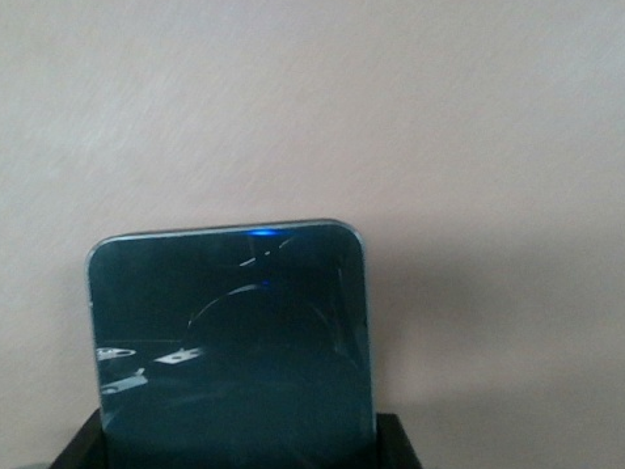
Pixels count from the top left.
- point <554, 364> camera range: 6.4 in
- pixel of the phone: <231, 377>
